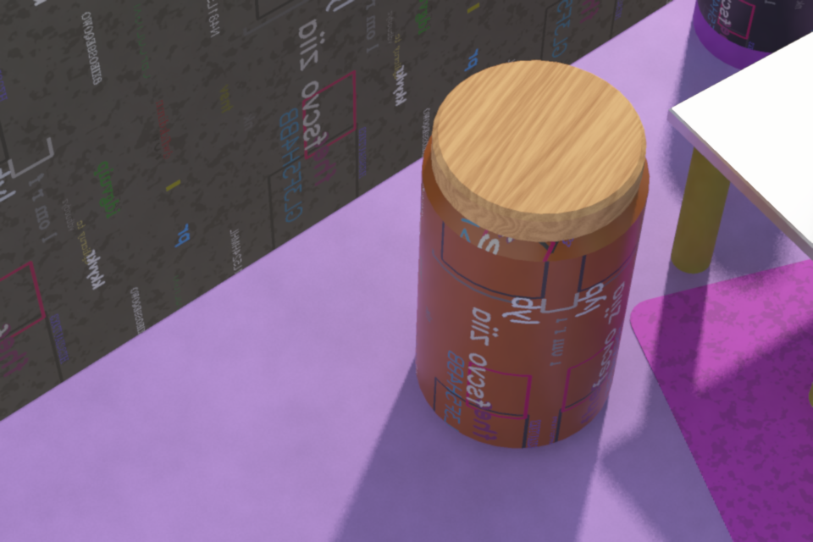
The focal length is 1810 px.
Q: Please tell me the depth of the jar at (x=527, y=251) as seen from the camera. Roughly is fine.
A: Approx. 631 millimetres
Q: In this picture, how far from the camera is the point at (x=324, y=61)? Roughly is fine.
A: Approx. 1071 millimetres
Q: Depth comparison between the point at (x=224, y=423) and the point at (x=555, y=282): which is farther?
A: The point at (x=224, y=423)
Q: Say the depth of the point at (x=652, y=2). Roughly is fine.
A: Approx. 1293 millimetres
